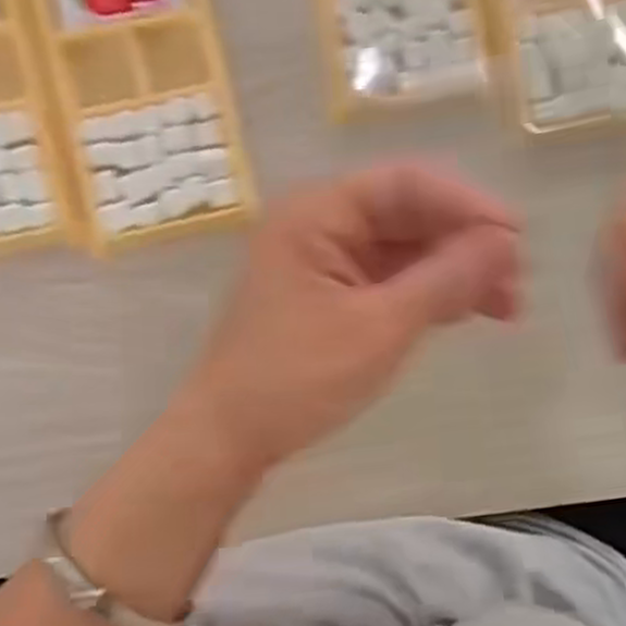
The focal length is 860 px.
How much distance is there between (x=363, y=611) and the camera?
0.359m

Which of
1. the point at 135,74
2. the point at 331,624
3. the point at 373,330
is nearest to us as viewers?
the point at 373,330

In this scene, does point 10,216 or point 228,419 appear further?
point 10,216

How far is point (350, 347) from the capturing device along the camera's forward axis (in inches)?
10.07

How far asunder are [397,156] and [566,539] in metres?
0.207

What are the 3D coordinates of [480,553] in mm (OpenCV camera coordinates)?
(75, 108, 380)

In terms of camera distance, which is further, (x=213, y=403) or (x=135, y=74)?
(x=135, y=74)

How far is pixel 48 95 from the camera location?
0.389 meters

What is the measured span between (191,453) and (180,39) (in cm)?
21.2

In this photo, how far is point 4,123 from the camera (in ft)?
1.237

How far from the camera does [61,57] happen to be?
389 mm

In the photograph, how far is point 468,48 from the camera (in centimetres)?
39.5

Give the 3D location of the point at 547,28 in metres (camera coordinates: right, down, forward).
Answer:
(0.113, -0.137, 0.404)

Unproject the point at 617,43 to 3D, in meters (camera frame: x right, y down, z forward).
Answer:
(0.146, -0.129, 0.400)

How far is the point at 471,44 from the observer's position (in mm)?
397

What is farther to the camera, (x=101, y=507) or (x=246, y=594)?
(x=246, y=594)

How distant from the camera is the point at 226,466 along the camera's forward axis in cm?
26.4

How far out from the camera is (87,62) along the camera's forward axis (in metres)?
0.391

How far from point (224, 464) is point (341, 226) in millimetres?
81

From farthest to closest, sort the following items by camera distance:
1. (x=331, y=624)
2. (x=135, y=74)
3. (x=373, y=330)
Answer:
(x=135, y=74) > (x=331, y=624) > (x=373, y=330)

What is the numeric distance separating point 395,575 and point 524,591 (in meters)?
0.060

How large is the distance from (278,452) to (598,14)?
0.274 m

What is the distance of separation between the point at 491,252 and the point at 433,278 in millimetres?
20
